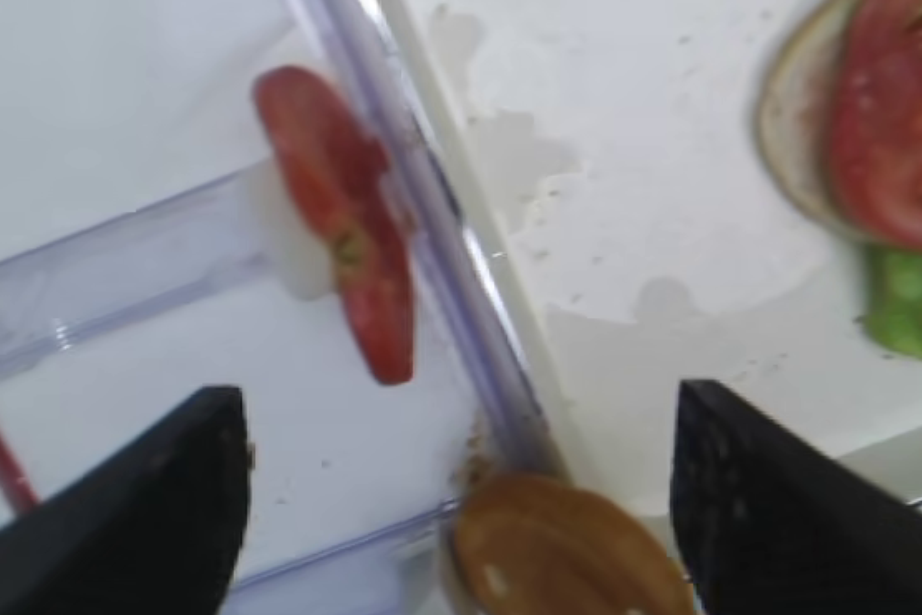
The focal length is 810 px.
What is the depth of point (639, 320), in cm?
27.7
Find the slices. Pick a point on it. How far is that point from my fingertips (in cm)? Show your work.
Where the fingertips would meet: pixel (463, 441), depth ~ 12.1 cm
Slices: pixel (340, 227), depth ~ 21.0 cm
Forward = object depth - fingertip depth = 21.0 - 12.1 = 8.9 cm
Right of the fingertips ~ -3.1 cm
Down from the fingertips ~ -3.5 cm
Total distance = sqrt(forward**2 + right**2 + down**2) = sqrt(8.9**2 + (-3.1)**2 + (-3.5)**2) = 10.1 cm
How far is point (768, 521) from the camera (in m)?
0.090
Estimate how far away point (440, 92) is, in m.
0.256
